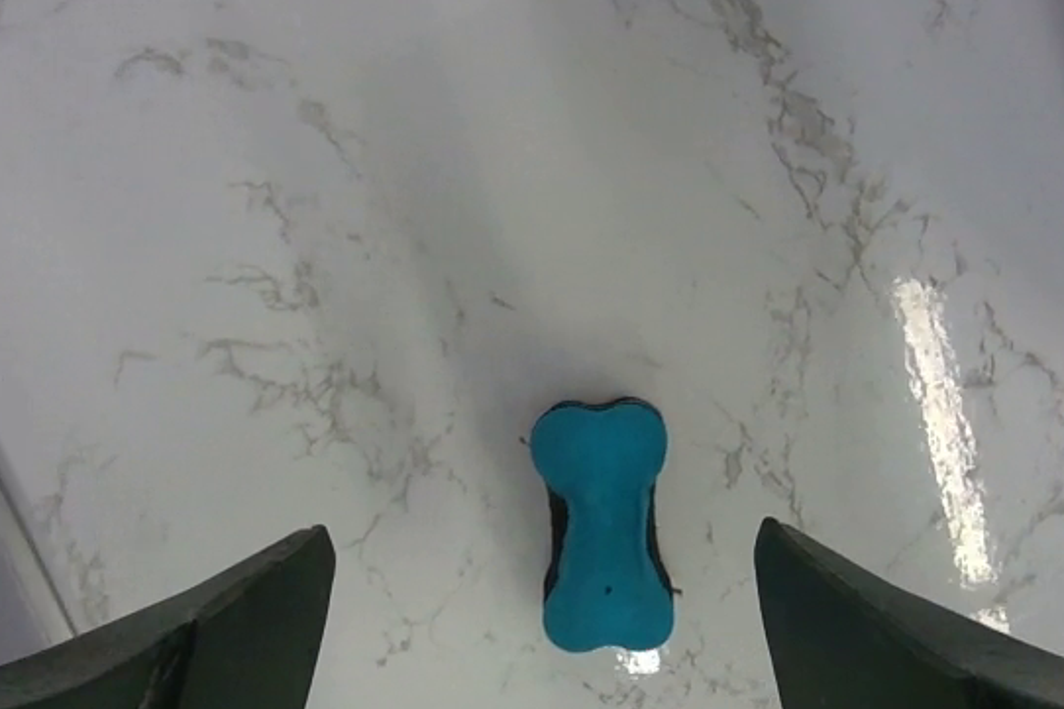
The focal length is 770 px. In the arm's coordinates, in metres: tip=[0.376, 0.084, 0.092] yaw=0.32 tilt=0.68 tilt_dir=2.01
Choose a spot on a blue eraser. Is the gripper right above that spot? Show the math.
Blue eraser: pixel (599, 454)
Where the gripper would land: (562, 470)
Offset right in the picture ≈ 0.010 m
Offset up in the picture ≈ 0.004 m
Picture right, in the arm's axes = (cos(yaw), sin(yaw)) = (cos(0.32), sin(0.32)) = (0.949, 0.315)
Picture up, in the arm's axes = (-sin(yaw), cos(yaw)) = (-0.315, 0.949)
Move = offset right × picture right + offset up × picture up = 0.010 × (0.949, 0.315) + 0.004 × (-0.315, 0.949) = (0.008, 0.007) m
New position = tip + move = (0.376, 0.084) + (0.008, 0.007) = (0.384, 0.091) m
Distance to move = √(0.008² + 0.007²) = 0.011 m
Lined up (within 0.02 m)? 0.011 < 0.02, so yes
